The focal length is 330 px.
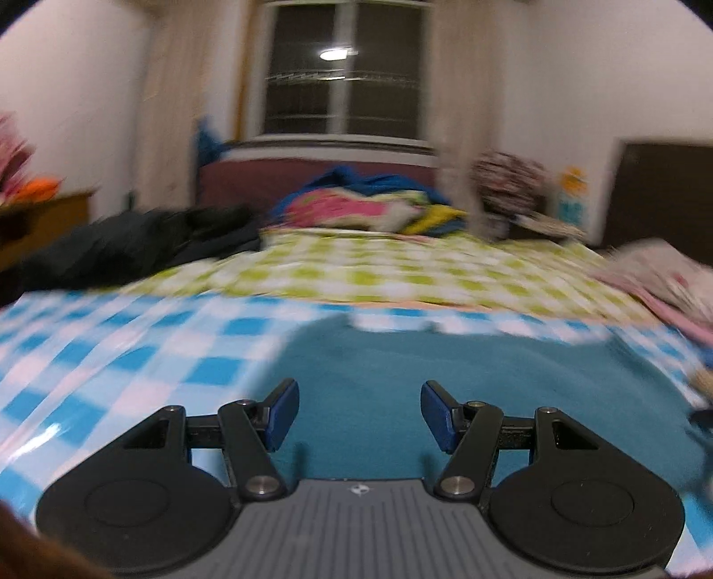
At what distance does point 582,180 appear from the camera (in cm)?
146.5

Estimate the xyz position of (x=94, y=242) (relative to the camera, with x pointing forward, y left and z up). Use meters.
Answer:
(0.498, 0.530, 0.134)

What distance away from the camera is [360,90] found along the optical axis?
6.516 ft

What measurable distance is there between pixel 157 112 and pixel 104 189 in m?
0.60

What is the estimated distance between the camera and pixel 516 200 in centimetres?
169.4

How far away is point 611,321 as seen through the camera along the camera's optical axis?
549 millimetres

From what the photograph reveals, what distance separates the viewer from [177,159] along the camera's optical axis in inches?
68.14

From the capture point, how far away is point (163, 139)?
5.408ft

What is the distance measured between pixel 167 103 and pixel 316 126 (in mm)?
1067

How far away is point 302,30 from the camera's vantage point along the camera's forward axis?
5.877 feet

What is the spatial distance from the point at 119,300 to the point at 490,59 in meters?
2.52

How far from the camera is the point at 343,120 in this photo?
205.8 centimetres

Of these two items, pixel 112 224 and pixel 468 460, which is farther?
pixel 112 224

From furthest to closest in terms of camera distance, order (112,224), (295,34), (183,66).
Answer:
(295,34), (183,66), (112,224)

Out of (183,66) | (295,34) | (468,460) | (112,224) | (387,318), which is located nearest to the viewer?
(468,460)

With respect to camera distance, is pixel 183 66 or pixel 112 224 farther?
pixel 183 66

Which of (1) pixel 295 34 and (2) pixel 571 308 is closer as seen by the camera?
(2) pixel 571 308

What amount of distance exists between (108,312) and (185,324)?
0.567 feet

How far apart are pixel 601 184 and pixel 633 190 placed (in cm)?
35.1

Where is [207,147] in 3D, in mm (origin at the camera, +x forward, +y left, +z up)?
(1862, 1013, 1083)

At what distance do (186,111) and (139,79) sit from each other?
52.3cm

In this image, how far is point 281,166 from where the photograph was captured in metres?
1.87

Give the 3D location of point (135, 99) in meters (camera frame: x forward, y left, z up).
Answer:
(1.528, 1.527, 1.438)
